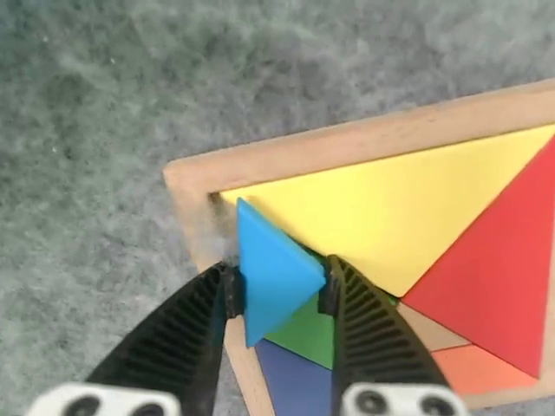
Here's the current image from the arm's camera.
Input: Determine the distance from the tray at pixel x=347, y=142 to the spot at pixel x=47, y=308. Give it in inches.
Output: 4.7 inches.
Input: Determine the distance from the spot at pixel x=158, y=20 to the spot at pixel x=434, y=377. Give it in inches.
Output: 4.3 inches.
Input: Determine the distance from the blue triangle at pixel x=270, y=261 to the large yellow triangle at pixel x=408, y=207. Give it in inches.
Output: 1.8 inches.
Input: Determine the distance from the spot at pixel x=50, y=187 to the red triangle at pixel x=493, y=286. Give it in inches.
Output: 5.8 inches.
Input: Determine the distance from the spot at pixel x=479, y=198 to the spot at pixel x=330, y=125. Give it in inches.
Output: 2.0 inches.
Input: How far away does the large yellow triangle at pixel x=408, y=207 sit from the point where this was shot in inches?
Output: 4.7 inches.
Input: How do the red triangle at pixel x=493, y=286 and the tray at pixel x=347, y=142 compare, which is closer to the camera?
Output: The tray.
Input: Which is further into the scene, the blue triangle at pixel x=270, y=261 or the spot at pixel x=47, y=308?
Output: The spot at pixel x=47, y=308.
